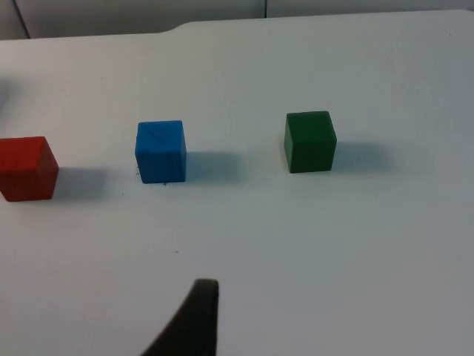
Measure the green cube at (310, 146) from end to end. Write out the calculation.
Actual size ≈ 6.8 cm
Opposite edges: (308, 112), (312, 171)
Size in the image = √((312 - 308)² + (171 - 112)²) = 59 px
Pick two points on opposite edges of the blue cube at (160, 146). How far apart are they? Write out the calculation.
Actual size ≈ 6.9 cm
Opposite edges: (159, 121), (162, 182)
Size in the image = √((162 - 159)² + (182 - 121)²) = 61 px
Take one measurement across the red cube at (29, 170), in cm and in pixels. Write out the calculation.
Actual size ≈ 6.9 cm
Opposite edges: (29, 137), (29, 200)
Size in the image = 200 - 137 = 63 px
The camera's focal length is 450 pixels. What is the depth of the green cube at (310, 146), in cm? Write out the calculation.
Distance = focal length · actual size / size in the image = 450 · 6.8 / 59 = 51.9 cm
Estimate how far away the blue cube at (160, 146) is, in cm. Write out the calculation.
Distance = focal length · actual size / size in the image = 450 · 6.9 / 61 = 50.9 cm
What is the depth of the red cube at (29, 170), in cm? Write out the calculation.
Distance = focal length · actual size / size in the image = 450 · 6.9 / 63 = 49.3 cm
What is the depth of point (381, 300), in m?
0.417
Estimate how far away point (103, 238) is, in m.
0.469
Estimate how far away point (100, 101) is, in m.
0.616
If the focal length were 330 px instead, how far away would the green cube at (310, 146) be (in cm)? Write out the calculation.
Distance = focal length · actual size / size in the image = 330 · 6.8 / 59 = 38.0 cm
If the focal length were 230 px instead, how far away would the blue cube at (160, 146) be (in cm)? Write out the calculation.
Distance = focal length · actual size / size in the image = 230 · 6.9 / 61 = 26.0 cm
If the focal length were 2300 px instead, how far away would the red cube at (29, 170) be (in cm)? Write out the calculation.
Distance = focal length · actual size / size in the image = 2300 · 6.9 / 63 = 251.9 cm
